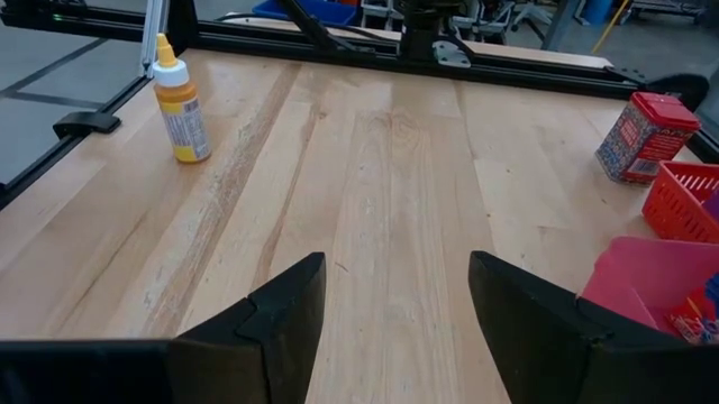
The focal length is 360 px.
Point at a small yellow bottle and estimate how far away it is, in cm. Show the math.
Pixel: (175, 91)
Endpoints: (158, 35), (197, 160)
Apparent size = √((197 - 158)² + (160 - 35)²) = 131 px
Actual size ≈ 11.5 cm
Depth = focal length · actual size / apparent size = 360 · 11.5 / 131 = 31.6 cm
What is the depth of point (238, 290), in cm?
26.7
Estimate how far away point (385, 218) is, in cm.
33.4
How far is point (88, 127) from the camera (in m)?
0.385
